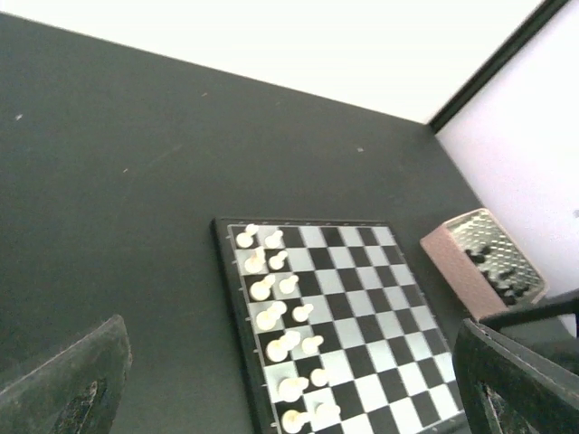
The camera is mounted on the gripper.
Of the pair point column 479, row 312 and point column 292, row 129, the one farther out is point column 292, row 129.
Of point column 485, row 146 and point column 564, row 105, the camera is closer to point column 564, row 105.
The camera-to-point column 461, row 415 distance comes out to 40 cm.
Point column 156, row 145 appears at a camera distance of 44 cm.
